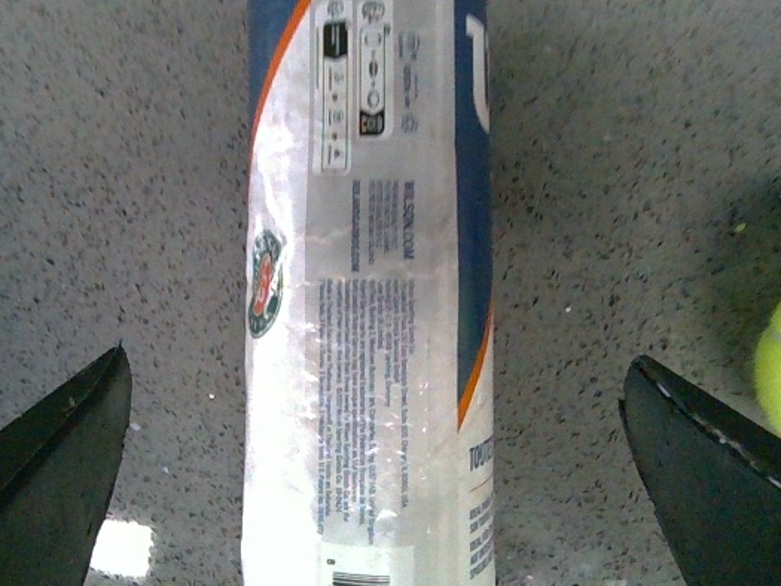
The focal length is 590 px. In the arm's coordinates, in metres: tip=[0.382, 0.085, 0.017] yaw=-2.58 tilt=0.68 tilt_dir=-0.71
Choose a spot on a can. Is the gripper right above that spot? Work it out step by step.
Can: pixel (362, 275)
Where the gripper would land: (392, 349)
Error right in the image ≈ -0.007 m
Error up in the image ≈ 0.019 m
Image right, in the arm's axes = (cos(yaw), sin(yaw)) = (cos(-2.58), sin(-2.58)) = (-0.846, -0.533)
Image up, in the arm's axes = (-sin(yaw), cos(yaw)) = (0.533, -0.846)
Move = error right · image right + error up · image up = -0.007 · (-0.846, -0.533) + 0.019 · (0.533, -0.846) = (0.016, -0.012) m
Goal = tip + move = (0.382, 0.085) + (0.016, -0.012) = (0.398, 0.073) m
Distance to move = √(0.016² + (-0.012)²) = 0.02000 m
Lined up (within 0.02 m)? 0.02000 ≥ 0.02, so no
